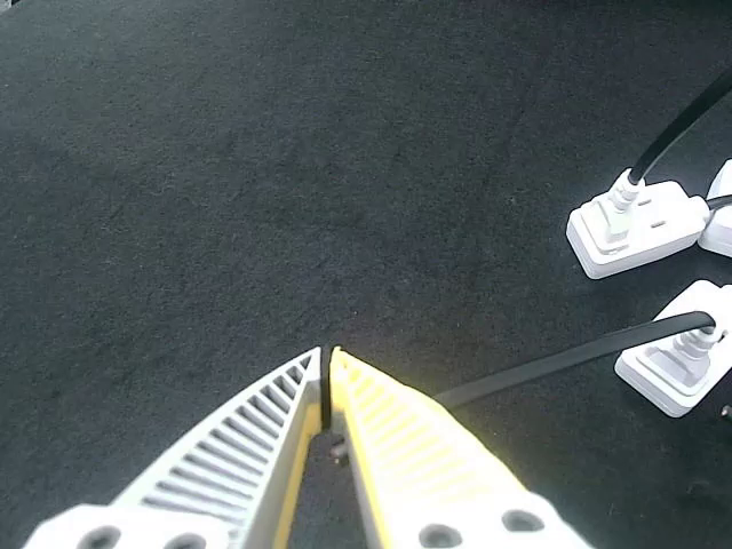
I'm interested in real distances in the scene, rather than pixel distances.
The distance from the point at 578,77 to the point at 708,260 is 132 millimetres.
Looking at the point at 578,77 and the point at 227,244, the one further back is the point at 578,77.
The distance between the lens and the point at 371,324 is 228 millimetres.
Relative to the camera, the point at 372,432 sits at a depth of 100 millimetres.
The scene depth at the point at 479,47 is 325 millimetres.
From where the picture was taken, the point at 708,260 is about 236 millimetres away.
The direct distance between the point at 227,244 and the point at 372,432 works out to 174 millimetres.
